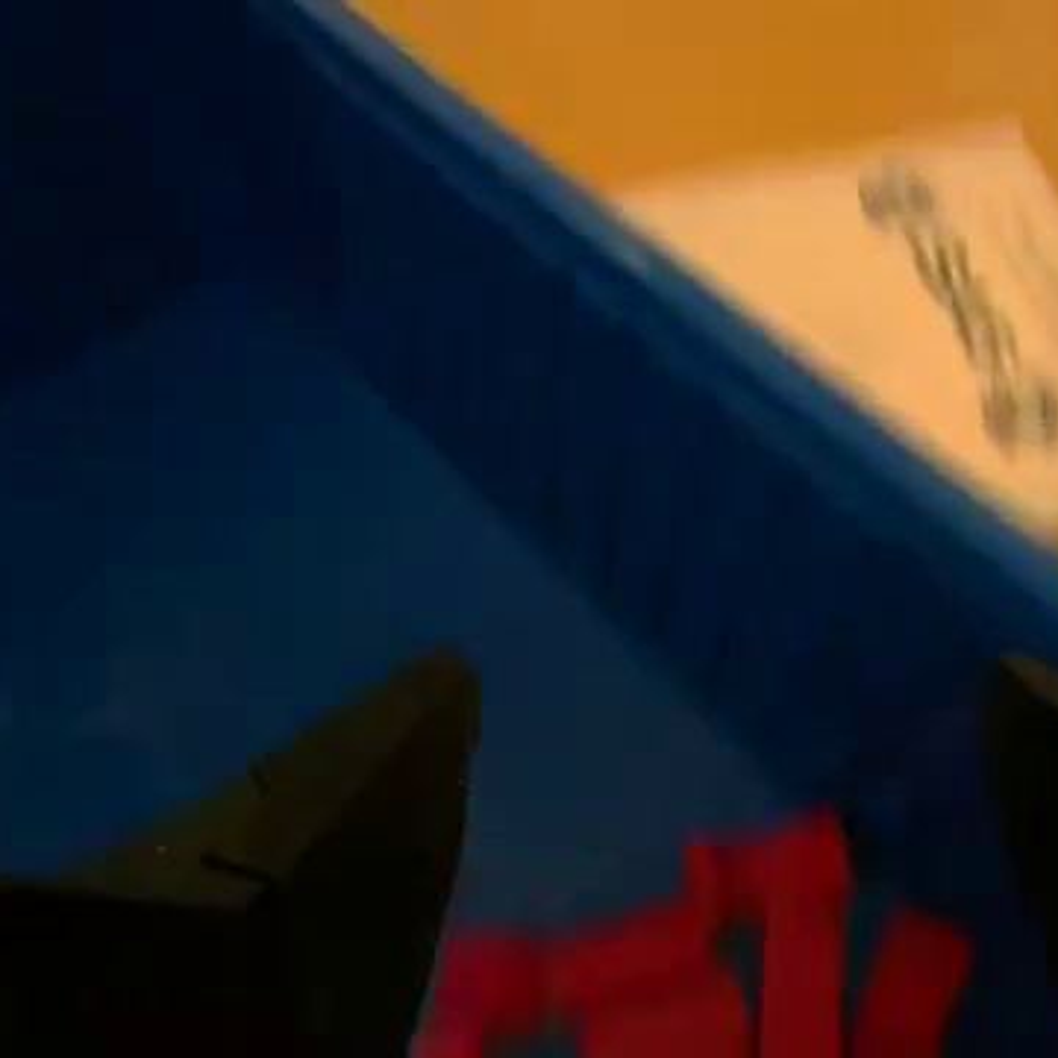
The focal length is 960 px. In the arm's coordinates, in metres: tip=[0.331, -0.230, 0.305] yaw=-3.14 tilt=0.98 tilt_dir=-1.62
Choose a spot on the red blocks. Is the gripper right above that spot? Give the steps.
Red blocks: at (680, 944)
Going straight down, the gripper lands at: (593, 1051)
Error right in the picture: about 0.029 m
Error up in the picture: about 0.032 m
Picture right, in the arm's axes = (cos(yaw), sin(yaw)) = (cos(-3.14), sin(-3.14)) = (-1.000, -0.002)
Picture up, in the arm's axes = (-sin(yaw), cos(yaw)) = (0.002, -1.000)
Move = error right * picture right + error up * picture up = 0.029 * (-1.000, -0.002) + 0.032 * (0.002, -1.000) = (-0.029, -0.032) m
Goal = tip + move = (0.331, -0.230) + (-0.029, -0.032) = (0.302, -0.262) m
Length of the move = sqrt((-0.029)^2 + (-0.032)^2) = 0.043 m
Lined up (within 0.02 m)? 0.043 >= 0.02, so no
